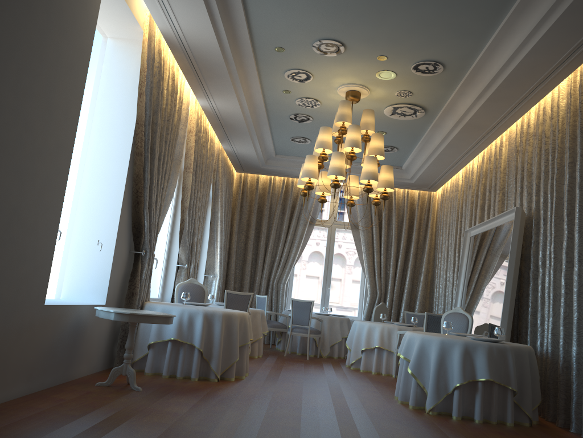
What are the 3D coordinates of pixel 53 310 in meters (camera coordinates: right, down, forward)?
(-2.19, 0.84, 4.66)

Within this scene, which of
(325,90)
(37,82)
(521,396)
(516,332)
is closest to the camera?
(37,82)

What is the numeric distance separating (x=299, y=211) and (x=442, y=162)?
12.4 feet

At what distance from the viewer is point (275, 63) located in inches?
282

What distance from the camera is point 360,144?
7.08m

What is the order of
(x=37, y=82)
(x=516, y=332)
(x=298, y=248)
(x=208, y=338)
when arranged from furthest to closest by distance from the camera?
(x=298, y=248)
(x=516, y=332)
(x=208, y=338)
(x=37, y=82)

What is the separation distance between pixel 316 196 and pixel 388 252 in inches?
87.8

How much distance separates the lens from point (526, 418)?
5.45 m

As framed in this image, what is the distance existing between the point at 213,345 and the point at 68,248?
6.77ft

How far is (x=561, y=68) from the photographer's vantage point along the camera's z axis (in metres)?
5.93

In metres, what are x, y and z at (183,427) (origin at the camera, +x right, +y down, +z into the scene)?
(-0.83, 1.59, 3.87)

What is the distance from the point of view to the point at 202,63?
22.4ft

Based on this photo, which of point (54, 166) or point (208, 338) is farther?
point (208, 338)

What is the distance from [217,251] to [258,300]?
137 cm

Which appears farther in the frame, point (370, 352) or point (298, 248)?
point (298, 248)

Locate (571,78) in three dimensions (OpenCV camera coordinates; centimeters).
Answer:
(345, -172, 621)

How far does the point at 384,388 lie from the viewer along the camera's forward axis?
22.9 ft

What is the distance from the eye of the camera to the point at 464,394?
217 inches

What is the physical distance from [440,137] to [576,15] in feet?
13.5

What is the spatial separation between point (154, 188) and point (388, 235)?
7.21 metres

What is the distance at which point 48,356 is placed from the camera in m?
4.65

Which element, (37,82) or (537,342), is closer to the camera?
(37,82)

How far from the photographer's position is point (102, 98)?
6.25 m
